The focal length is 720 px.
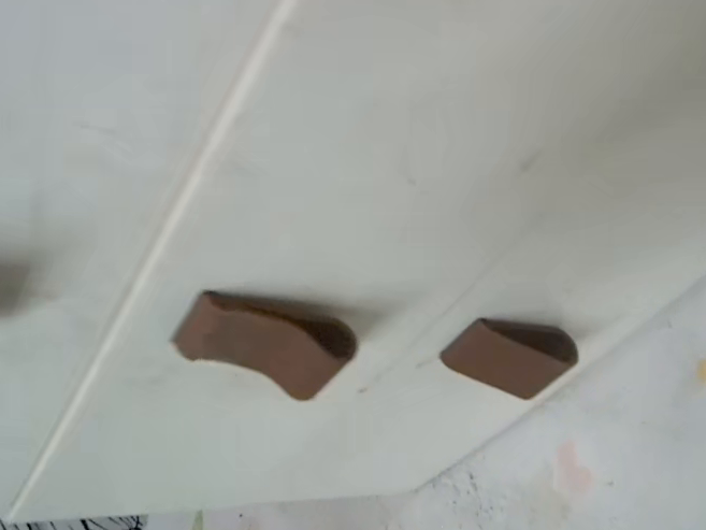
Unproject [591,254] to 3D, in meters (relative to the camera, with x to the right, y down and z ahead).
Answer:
(0.061, -0.003, 0.178)

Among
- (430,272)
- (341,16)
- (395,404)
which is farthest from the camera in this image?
(395,404)

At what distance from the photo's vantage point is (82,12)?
0.310ft

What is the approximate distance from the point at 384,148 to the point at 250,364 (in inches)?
2.58

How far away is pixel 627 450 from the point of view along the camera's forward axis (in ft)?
0.764

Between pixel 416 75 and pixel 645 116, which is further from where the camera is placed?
pixel 645 116

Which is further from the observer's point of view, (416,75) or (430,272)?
(430,272)

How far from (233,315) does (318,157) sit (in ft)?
0.148

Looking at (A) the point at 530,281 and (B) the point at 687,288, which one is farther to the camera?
(B) the point at 687,288

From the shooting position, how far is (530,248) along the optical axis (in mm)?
168

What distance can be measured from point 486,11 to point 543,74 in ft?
0.062

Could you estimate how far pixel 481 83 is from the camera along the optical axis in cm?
11.6

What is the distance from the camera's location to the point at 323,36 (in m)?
0.104

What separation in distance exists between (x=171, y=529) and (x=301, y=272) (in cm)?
45.5

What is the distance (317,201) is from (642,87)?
0.208 ft

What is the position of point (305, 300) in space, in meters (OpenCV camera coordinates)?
(-0.010, 0.007, 0.166)

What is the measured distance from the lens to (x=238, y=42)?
0.336 ft

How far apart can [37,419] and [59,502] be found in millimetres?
58

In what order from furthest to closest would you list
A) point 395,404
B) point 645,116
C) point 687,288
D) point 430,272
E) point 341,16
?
point 395,404, point 687,288, point 430,272, point 645,116, point 341,16

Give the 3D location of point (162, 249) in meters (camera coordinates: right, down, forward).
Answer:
(-0.035, -0.003, 0.140)

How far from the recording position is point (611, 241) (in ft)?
0.574

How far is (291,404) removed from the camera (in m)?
0.217

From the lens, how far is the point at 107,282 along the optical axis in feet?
0.473
